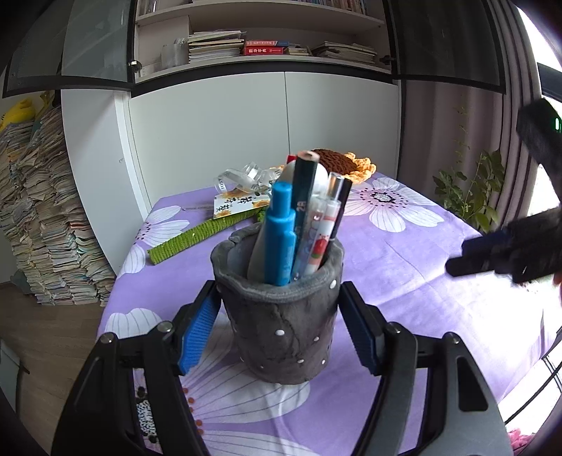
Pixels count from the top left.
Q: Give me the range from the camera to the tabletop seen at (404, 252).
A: 250 mm
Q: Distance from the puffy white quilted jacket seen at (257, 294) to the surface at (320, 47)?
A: I can't see the puffy white quilted jacket here.
